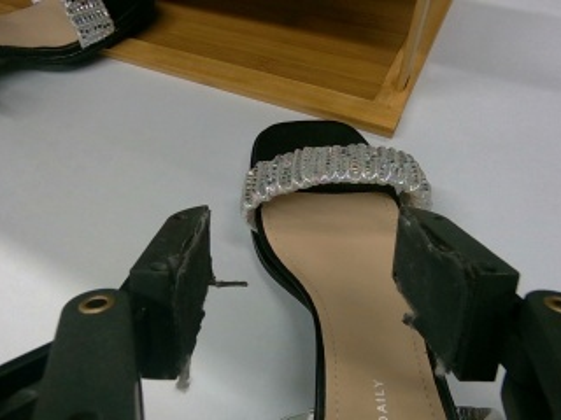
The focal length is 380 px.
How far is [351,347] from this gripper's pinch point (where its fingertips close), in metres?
0.07

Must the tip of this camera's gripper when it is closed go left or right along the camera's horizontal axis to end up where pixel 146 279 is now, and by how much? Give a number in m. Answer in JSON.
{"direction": "left", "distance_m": 0.031}

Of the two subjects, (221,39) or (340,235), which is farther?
(221,39)

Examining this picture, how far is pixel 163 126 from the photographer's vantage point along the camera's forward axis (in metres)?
0.28

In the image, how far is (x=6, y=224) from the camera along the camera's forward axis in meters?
0.25

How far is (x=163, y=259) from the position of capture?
0.250 feet

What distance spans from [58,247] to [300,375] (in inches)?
6.57

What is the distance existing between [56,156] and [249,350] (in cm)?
20.2

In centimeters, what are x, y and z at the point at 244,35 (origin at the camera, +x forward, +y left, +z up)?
(32.1, 3.1, 14.8)

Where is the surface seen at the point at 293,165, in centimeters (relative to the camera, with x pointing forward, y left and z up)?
(19.8, -0.7, 2.3)

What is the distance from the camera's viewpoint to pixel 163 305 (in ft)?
0.24

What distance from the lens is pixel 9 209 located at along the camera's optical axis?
25.3 cm

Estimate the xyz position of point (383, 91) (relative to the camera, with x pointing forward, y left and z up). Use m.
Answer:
(0.269, -0.072, 0.083)

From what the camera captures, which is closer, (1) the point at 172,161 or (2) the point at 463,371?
(2) the point at 463,371

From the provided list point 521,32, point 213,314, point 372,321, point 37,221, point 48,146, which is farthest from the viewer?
point 521,32

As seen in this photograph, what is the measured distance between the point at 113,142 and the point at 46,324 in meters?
0.13

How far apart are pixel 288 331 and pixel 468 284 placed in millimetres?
141

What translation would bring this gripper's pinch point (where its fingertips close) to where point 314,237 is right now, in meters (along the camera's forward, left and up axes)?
(0.096, -0.013, -0.008)

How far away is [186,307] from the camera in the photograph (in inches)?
3.13

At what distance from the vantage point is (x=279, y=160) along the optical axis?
20.4 cm

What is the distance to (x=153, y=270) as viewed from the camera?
0.07 meters

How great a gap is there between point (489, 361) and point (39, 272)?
0.792 ft

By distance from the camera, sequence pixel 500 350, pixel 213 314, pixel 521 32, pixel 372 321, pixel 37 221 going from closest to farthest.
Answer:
pixel 500 350, pixel 372 321, pixel 213 314, pixel 37 221, pixel 521 32

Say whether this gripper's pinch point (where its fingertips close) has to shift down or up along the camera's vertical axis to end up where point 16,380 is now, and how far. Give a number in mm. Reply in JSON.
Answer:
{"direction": "down", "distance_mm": 23}

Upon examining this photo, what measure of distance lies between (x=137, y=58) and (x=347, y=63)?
17.4 centimetres

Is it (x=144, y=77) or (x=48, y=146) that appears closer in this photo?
(x=48, y=146)

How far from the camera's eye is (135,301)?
0.07m
